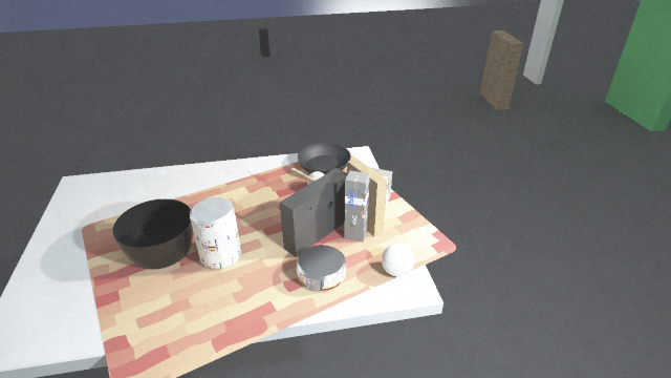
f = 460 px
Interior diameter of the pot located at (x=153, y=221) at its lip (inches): 5 in
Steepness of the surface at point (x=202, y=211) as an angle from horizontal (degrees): 0°
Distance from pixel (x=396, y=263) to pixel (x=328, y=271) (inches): 5 in
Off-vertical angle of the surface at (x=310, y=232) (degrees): 0°
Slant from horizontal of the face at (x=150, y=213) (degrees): 80°
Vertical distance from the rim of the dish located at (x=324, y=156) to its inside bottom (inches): 1 in
